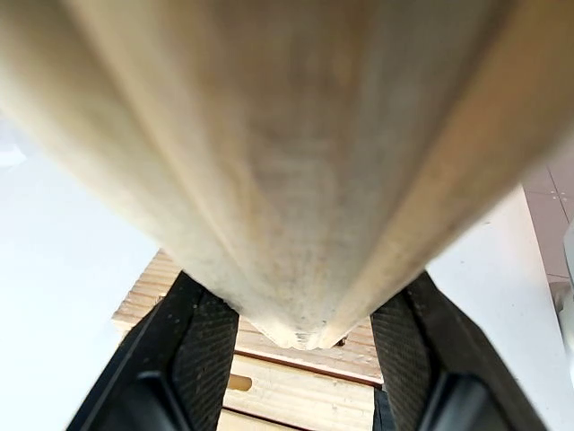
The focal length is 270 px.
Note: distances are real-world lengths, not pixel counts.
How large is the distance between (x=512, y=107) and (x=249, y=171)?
0.034 meters

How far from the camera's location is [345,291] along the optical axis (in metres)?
0.063

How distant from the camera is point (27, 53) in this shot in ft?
0.099

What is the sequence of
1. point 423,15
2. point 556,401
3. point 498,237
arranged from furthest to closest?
point 498,237
point 556,401
point 423,15

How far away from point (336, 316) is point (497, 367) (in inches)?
1.38

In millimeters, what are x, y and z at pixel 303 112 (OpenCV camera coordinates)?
(1, -15, 33)

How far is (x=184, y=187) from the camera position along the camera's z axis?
43mm

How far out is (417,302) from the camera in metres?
0.062

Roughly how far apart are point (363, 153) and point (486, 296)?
0.974 feet

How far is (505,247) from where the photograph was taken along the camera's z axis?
0.978 feet

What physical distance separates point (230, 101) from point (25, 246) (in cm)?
48.7

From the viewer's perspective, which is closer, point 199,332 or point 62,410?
point 199,332

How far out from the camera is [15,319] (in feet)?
0.943

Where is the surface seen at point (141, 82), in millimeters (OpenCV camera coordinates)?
(-18, -18, 32)

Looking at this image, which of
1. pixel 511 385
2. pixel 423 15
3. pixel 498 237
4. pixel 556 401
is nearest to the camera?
pixel 423 15

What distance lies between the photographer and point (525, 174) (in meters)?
0.041

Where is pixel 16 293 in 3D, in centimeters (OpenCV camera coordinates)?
(-32.2, 6.9, 31.1)

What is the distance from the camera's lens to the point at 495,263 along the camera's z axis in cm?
28.7

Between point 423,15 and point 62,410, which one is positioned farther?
point 62,410

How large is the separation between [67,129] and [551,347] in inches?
13.14

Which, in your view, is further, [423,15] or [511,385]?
[511,385]

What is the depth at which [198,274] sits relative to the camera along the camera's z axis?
2.46 inches

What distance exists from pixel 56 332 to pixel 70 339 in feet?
0.070
